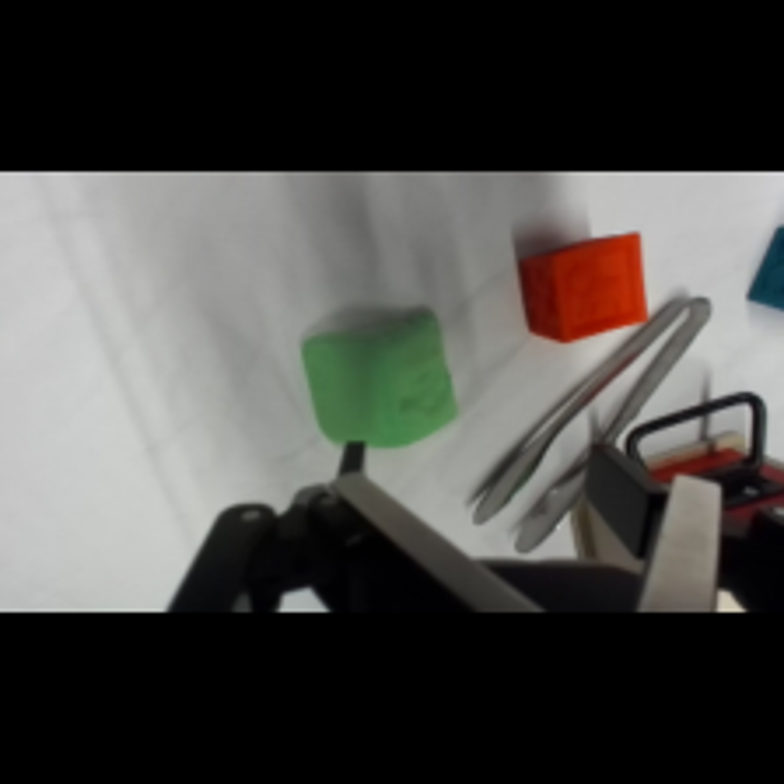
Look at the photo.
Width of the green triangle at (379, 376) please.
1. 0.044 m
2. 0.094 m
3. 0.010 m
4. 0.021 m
2.
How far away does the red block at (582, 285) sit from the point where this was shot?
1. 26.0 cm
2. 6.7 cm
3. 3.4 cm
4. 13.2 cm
1.
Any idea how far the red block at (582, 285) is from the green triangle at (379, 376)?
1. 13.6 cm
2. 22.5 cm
1.
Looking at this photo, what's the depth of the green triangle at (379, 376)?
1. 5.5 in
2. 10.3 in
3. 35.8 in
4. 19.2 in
2.
